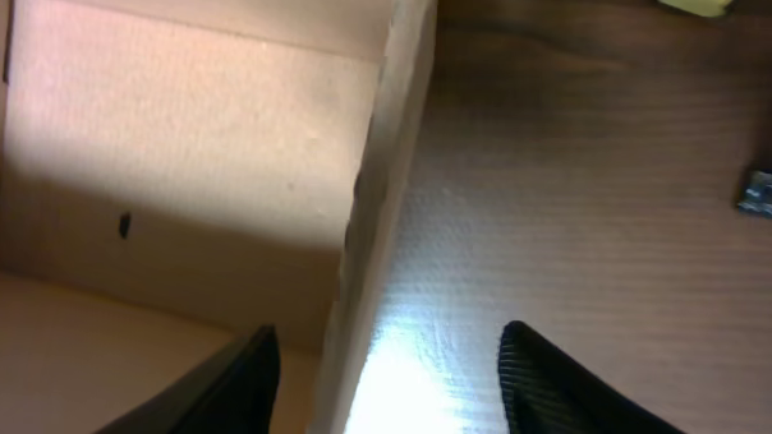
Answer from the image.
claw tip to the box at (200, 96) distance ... 14.1 centimeters
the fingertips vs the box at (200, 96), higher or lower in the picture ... lower
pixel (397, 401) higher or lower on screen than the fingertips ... lower
